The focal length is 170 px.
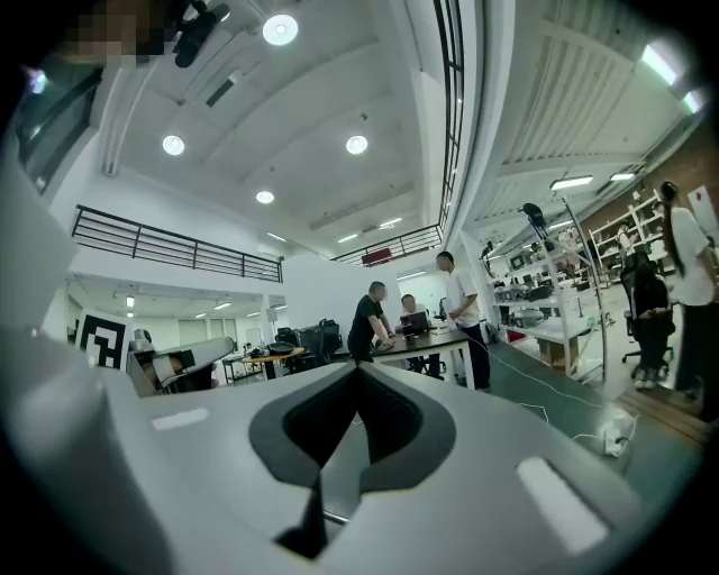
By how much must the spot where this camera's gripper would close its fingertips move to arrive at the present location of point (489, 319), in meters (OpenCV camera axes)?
(2.361, 0.640, 2.531)

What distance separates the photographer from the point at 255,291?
4.59m

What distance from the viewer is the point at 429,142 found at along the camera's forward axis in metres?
3.45

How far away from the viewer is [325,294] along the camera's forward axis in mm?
4993

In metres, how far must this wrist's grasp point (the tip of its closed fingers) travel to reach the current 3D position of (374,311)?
1.86

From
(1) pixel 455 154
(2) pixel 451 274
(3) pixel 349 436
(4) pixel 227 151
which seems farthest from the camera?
(4) pixel 227 151

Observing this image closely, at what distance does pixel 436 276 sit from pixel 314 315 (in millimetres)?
4371

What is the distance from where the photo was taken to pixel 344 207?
23.105 feet

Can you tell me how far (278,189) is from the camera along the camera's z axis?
5.21 metres

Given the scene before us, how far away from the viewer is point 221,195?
4.32 metres

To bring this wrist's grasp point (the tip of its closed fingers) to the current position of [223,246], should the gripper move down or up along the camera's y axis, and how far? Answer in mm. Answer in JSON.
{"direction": "up", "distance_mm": 1092}

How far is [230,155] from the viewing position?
134.87 inches

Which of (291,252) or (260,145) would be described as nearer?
(260,145)

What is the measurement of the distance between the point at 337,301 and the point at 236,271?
10.488 ft

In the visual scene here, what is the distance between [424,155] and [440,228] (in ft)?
8.52

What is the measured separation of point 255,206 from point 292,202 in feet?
4.64

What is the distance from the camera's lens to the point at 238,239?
478.5 cm

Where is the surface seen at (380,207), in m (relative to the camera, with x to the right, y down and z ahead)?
(0.915, -3.446, 7.453)

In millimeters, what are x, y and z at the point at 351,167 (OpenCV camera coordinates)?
(-315, -3827, 5086)

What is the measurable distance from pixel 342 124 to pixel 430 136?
2.32 m

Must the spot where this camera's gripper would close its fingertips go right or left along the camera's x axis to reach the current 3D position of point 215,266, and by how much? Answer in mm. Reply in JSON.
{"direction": "left", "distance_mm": 3982}

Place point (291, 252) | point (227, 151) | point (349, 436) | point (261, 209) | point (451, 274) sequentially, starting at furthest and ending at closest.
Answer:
point (291, 252), point (261, 209), point (227, 151), point (451, 274), point (349, 436)

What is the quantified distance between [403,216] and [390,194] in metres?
1.98

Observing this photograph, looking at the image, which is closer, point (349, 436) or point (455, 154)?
point (349, 436)

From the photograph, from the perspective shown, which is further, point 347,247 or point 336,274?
point 347,247

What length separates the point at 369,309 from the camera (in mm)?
1935

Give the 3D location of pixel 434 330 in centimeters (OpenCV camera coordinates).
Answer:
(81.1, 54.0, 174.5)
